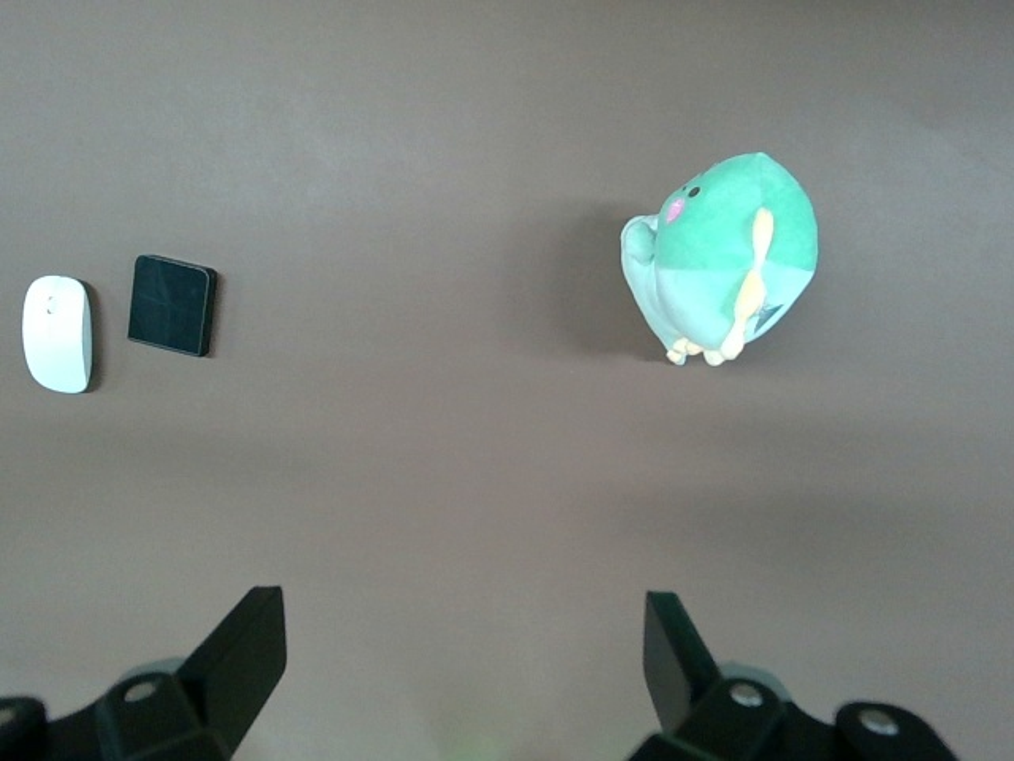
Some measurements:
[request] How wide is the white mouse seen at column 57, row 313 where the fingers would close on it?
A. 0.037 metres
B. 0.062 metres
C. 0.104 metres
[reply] B
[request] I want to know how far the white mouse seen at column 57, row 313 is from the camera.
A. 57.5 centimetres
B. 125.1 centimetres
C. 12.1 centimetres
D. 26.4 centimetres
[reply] A
